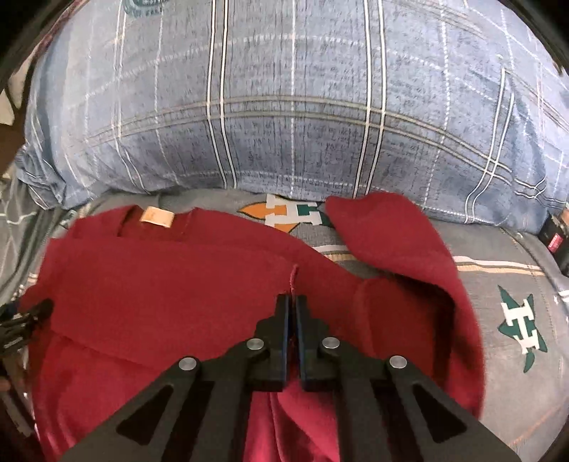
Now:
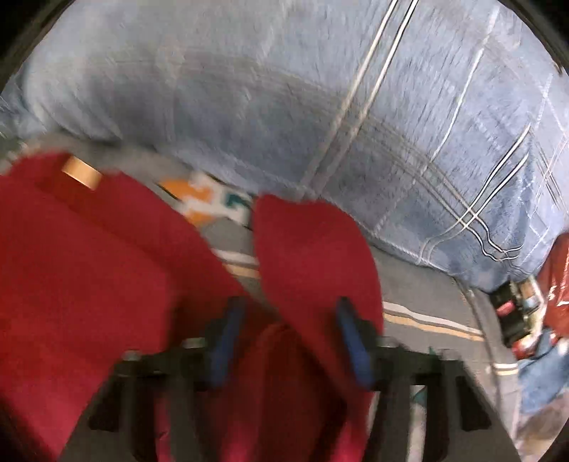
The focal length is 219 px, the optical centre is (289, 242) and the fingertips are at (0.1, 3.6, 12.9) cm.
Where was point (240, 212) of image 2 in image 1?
[314, 216]
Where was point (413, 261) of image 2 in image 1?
[462, 221]
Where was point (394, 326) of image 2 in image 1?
[465, 273]
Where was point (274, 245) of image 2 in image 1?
[353, 231]
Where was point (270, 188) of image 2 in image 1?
[331, 193]
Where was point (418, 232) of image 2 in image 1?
[457, 194]
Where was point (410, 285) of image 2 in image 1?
[467, 241]
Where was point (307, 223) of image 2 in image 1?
[370, 210]
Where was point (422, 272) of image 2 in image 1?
[473, 229]
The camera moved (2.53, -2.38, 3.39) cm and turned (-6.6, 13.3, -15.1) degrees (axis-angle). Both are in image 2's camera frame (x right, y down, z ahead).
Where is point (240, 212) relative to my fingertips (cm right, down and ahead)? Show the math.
Match in image 1: (314, 216)
Lens distortion: small
With the camera's turn undone = (314, 216) rotated by (6.6, -13.3, 15.1) degrees = (273, 191)
Disparity in x = 273 - 240 = 33 px
Pixels from centre = 273 - 289 = -16 px
Depth = (focal length * move right - pixels from centre * move ahead) / disparity = (219 * 2.53 - (-16) * 3.39) / 33 = (554.07 - (-54.24)) / 33 = 608.31 / 33 = 18.4 cm
Right of the camera = (x - centre x) * depth / focal length = (240 - 289) * 18.4 / 219 = -4.1 cm
Down from the camera = (y - centre y) * depth / focal length = (212 - 242) * 18.4 / 219 = -2.5 cm
From the fingertips = (right, down, depth) - fingertips = (-4.1, -2.5, 18.4) - (0.1, 3.6, 12.9) = (-4.2, -6.1, 5.5) cm
Between the fingers? no
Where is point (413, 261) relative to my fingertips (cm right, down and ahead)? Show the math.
Match in image 1: (462, 221)
Lens distortion: too large to triangulate
Estimated depth: about 21.8 cm
Right of the camera: about 14.0 cm
Down from the camera: about 2.2 cm
From the fingertips = (right, down, depth) - fingertips = (14.0, 2.2, 21.8) - (0.1, 3.6, 12.9) = (13.9, -1.4, 8.9) cm
Between the fingers? no
